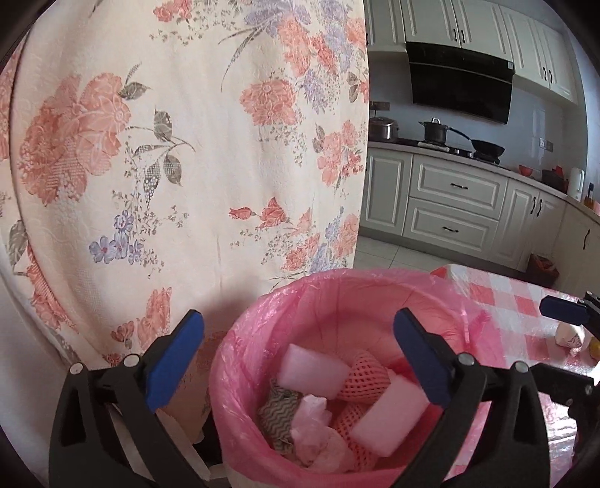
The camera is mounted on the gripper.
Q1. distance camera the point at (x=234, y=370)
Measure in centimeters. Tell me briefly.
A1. Around 16.7 centimetres.

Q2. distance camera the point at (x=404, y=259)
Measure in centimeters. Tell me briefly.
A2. Around 158.3 centimetres.

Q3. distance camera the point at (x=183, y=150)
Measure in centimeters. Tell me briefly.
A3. Around 19.1 centimetres.

